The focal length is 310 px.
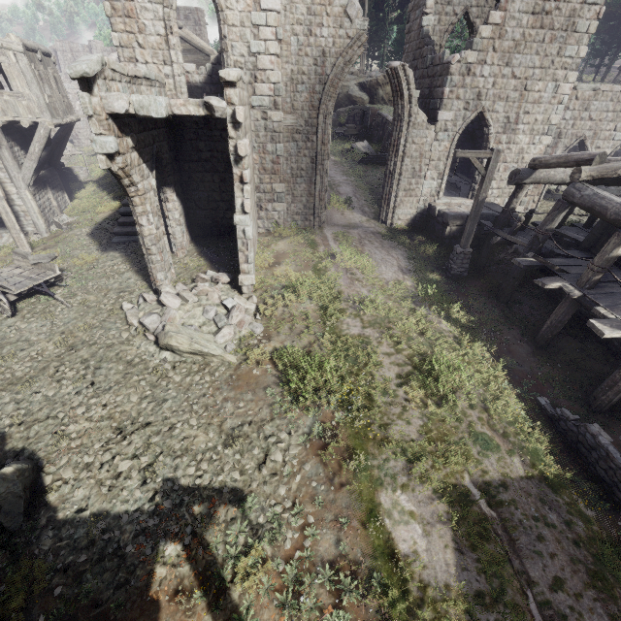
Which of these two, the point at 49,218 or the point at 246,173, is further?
the point at 49,218

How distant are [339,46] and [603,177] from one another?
34.1 feet

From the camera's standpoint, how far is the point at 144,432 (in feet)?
24.1

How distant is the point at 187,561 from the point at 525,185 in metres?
14.6

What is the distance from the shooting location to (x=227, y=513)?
19.9 ft

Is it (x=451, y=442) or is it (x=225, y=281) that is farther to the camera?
(x=225, y=281)

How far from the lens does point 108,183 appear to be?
23.6 m

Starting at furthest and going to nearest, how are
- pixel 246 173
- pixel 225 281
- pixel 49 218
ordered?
pixel 49 218, pixel 225 281, pixel 246 173

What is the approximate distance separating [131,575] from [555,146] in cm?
2365

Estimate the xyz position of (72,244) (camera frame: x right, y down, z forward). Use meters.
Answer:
(-11.86, -3.31, 15.45)

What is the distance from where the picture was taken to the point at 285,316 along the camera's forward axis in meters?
10.7

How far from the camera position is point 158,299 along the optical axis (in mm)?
10898

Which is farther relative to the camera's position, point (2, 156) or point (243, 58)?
point (2, 156)

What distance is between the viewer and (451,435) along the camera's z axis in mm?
7457

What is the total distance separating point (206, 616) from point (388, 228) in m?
15.8

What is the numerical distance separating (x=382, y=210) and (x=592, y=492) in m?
13.6

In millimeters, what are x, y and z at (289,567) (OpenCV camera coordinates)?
(-364, 4478, 5418)

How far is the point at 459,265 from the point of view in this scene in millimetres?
12742

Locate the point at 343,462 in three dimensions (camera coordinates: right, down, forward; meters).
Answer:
(0.73, 3.39, 6.94)

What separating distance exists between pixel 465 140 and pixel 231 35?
15.4 metres

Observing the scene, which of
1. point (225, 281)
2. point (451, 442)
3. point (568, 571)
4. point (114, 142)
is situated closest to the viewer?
point (568, 571)

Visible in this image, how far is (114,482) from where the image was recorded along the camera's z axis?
644 centimetres

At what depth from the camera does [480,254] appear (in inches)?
524
